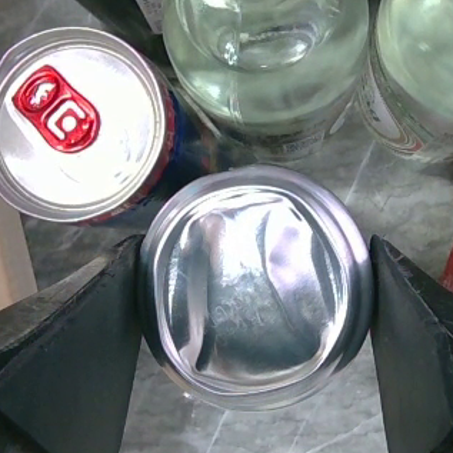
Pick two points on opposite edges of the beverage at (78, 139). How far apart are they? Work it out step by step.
Physical size: about 5.1 cm
Edge pixels: (8, 202), (153, 73)
Size in pixels = sqrt((153 - 8)^2 + (202 - 73)^2) = 194 px
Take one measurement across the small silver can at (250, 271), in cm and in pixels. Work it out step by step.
Physical size: about 5.2 cm
Edge pixels: (231, 172), (278, 406)
Size in pixels = sqrt((278 - 231)^2 + (406 - 172)^2) = 239 px
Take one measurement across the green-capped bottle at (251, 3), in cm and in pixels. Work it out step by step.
Physical size: about 5.8 cm
Edge pixels: (165, 3), (366, 3)
Size in pixels = 366 - 165 = 201 px
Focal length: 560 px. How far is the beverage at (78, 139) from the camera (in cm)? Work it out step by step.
Depth = focal length * physical size / size in pixels = 560 * 5.1 / 194 = 14.7 cm
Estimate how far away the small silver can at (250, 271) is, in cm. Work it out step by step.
Depth = focal length * physical size / size in pixels = 560 * 5.2 / 239 = 12.2 cm
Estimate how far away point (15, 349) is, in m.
0.076
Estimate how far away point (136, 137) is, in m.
0.145
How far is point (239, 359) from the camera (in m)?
0.118
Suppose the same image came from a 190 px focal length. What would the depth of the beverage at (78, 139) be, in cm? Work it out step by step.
Depth = focal length * physical size / size in pixels = 190 * 5.1 / 194 = 5.0 cm
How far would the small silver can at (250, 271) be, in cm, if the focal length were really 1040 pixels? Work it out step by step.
Depth = focal length * physical size / size in pixels = 1040 * 5.2 / 239 = 22.6 cm
